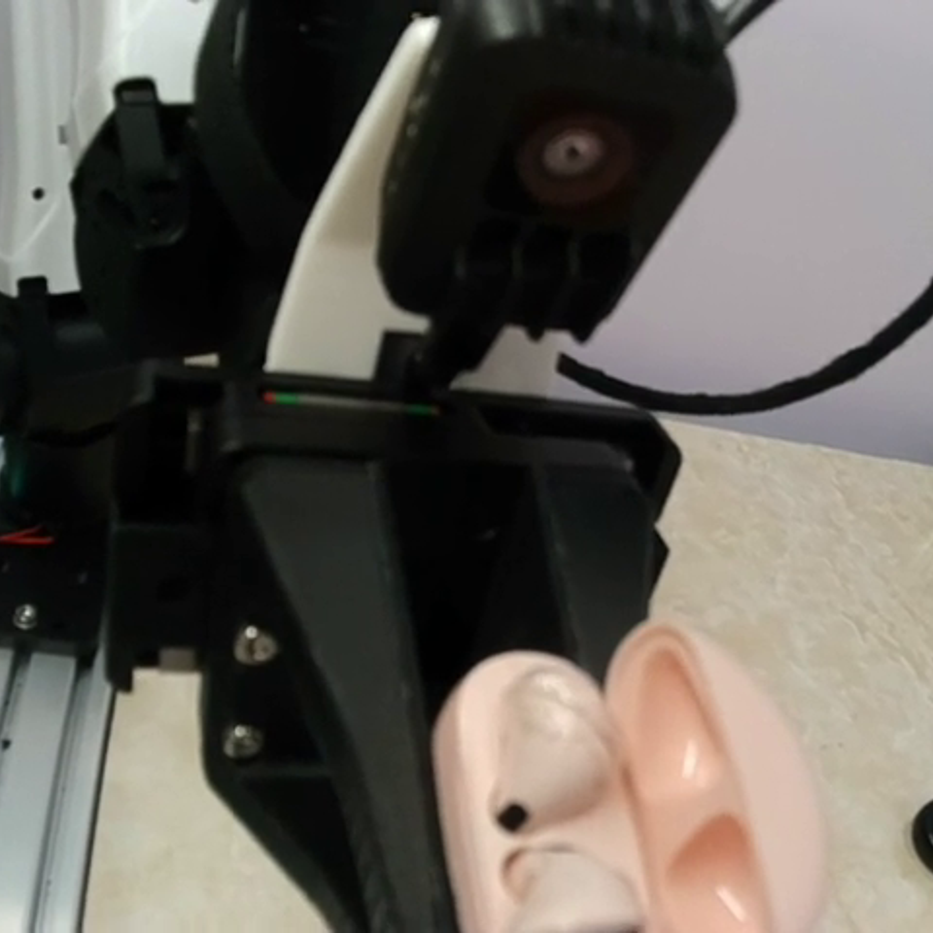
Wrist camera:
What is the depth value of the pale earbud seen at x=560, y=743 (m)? Around 0.105 metres.
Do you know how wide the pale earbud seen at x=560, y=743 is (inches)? Around 0.5 inches, I'd say.
